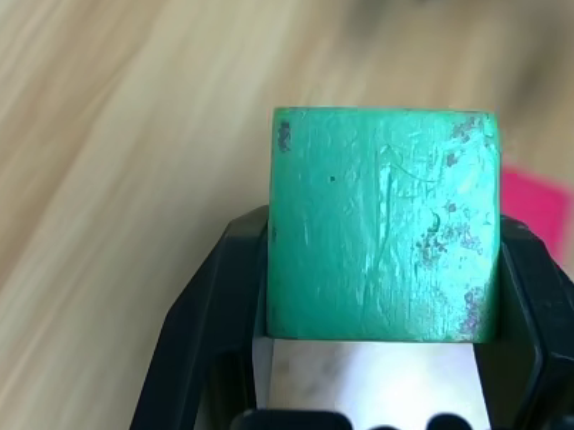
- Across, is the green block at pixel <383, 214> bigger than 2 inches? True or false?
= false
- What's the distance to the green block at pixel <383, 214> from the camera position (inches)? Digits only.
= 4
